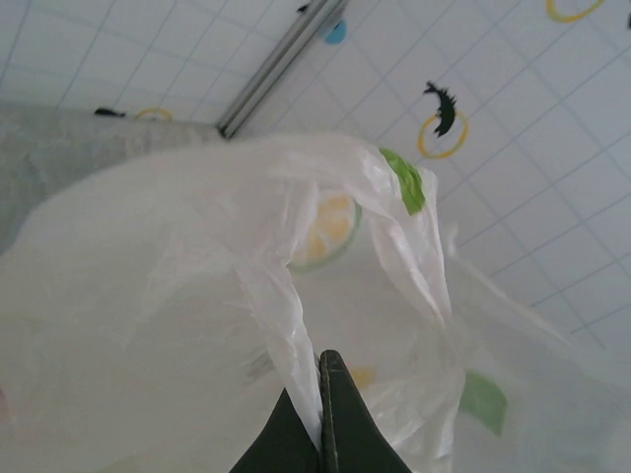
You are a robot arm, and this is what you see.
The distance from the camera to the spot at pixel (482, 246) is 60.3 centimetres.
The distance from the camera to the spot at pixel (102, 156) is 49.3 centimetres.
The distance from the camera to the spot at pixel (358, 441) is 5.6 centimetres.
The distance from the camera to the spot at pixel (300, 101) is 70.9 centimetres.
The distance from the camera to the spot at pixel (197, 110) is 69.8 centimetres.
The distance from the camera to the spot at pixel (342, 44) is 65.3 centimetres.
